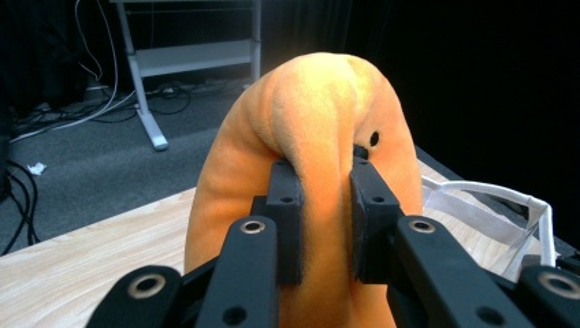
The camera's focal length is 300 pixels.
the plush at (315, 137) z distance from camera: 9.0 centimeters
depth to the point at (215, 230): 11.3 centimeters
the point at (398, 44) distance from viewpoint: 134.0 centimeters
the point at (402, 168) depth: 12.7 centimeters
